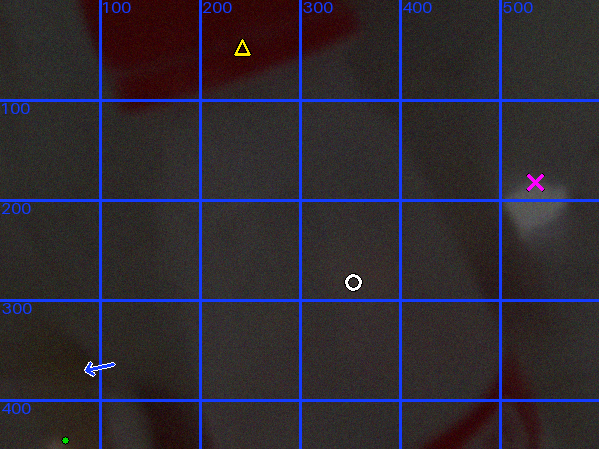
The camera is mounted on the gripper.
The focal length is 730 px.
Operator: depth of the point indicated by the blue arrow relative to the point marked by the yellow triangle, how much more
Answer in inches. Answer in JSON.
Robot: {"answer_in": 2.6}
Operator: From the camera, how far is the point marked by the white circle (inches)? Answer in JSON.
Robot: {"answer_in": 3.2}
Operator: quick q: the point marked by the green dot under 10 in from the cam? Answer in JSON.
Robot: {"answer": true}
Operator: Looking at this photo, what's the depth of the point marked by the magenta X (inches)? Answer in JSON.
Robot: {"answer_in": 4.1}
